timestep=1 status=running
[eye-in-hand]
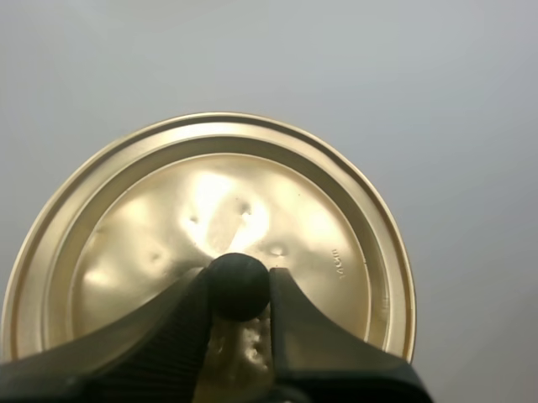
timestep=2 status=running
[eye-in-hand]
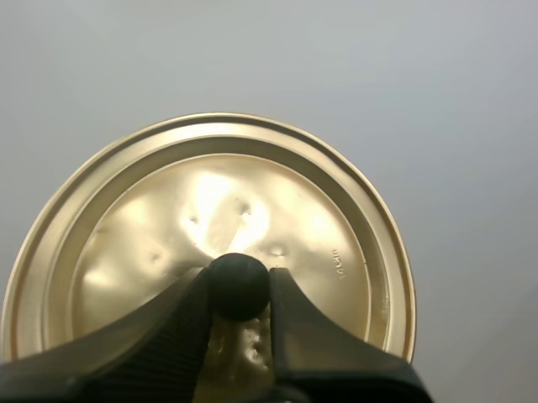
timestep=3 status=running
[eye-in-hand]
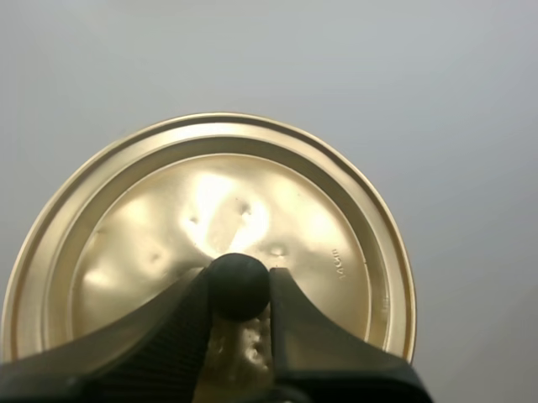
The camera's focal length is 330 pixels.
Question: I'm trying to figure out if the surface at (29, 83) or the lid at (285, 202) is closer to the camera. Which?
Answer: The lid at (285, 202).

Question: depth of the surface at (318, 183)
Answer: 158 mm.

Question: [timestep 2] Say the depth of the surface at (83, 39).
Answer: 345 mm.

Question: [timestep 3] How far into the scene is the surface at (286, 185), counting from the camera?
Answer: 156 mm.

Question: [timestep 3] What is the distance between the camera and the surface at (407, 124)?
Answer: 376 mm.

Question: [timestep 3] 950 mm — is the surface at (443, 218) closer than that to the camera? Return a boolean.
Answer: True

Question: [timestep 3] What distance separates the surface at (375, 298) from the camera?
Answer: 151 mm.

